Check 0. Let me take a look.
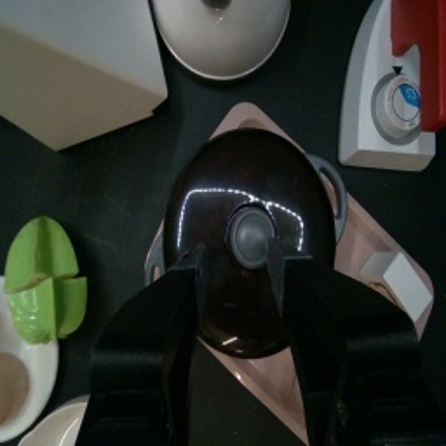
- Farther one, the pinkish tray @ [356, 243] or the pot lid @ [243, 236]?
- the pinkish tray
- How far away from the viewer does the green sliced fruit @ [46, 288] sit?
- ~192 mm
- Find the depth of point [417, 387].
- ~69 mm
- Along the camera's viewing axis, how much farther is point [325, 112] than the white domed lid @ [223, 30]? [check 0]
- ~44 mm
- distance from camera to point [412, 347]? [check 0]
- ~71 mm
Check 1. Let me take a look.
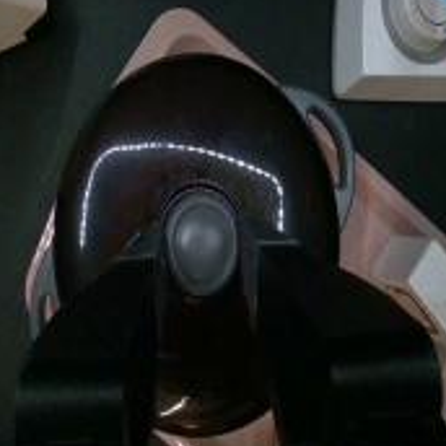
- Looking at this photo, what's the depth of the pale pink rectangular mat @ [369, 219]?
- ~240 mm
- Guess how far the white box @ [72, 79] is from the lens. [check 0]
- ~170 mm
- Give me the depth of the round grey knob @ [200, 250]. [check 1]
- ~137 mm
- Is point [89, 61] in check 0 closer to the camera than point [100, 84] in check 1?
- yes
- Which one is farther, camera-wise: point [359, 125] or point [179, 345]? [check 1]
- point [359, 125]
